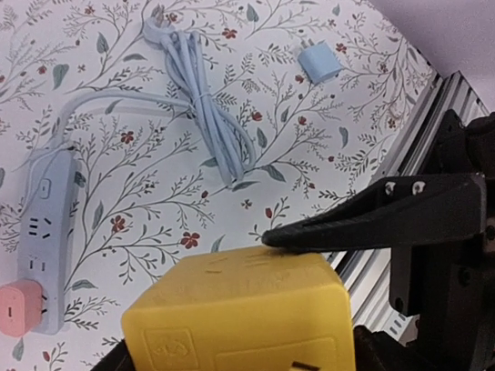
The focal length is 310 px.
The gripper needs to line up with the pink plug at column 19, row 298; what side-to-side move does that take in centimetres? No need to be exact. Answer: left by 18 cm
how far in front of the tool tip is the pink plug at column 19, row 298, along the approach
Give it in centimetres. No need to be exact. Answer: about 7 cm
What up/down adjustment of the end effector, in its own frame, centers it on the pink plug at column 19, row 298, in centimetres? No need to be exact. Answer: down by 7 cm
